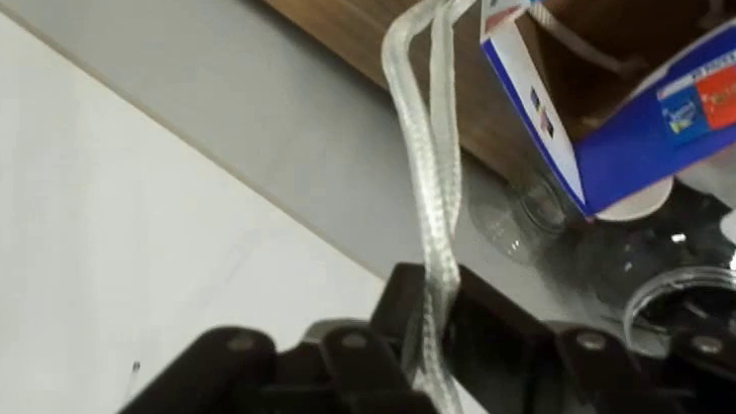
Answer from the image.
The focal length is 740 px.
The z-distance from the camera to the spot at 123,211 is 49.0 centimetres.
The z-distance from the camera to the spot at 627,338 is 72.2 centimetres.
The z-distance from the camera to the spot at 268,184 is 61.1 centimetres.
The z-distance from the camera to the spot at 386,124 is 80.4 centimetres.
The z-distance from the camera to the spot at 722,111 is 51.6 centimetres.
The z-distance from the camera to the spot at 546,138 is 54.8 centimetres.
